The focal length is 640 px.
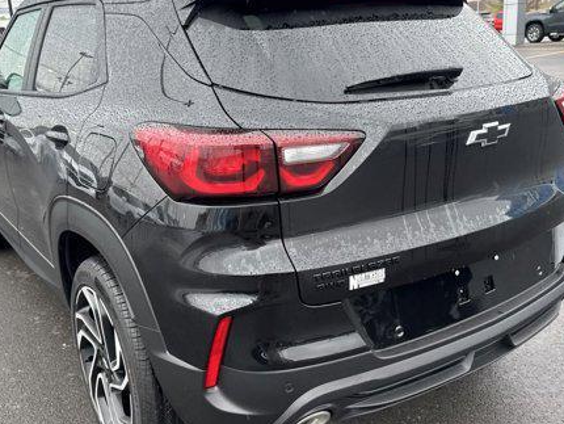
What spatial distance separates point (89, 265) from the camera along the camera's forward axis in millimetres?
2381

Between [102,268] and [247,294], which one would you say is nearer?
[247,294]

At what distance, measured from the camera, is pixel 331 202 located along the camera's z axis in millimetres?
1858

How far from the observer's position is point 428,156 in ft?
6.54

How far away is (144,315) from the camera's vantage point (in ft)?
6.72

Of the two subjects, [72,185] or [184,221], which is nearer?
[184,221]

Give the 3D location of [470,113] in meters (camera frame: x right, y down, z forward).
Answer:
(0.60, -0.32, 2.07)

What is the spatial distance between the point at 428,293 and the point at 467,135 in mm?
517

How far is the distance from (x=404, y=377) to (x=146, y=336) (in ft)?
2.71

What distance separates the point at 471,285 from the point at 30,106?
2103mm

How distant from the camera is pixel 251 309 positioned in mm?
1805

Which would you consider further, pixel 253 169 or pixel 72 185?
pixel 72 185

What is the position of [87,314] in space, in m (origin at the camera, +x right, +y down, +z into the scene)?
(-0.78, 0.41, 2.55)

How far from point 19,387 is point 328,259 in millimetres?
1936

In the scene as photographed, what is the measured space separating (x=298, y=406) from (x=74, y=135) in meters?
1.31

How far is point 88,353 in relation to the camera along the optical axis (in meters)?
2.68

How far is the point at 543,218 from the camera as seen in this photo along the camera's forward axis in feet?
7.68

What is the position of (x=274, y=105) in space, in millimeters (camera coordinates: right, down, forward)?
(-21, -312, 1879)

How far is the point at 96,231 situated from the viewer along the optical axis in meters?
2.24

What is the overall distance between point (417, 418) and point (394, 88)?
4.70 ft

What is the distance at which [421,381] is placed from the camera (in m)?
2.12
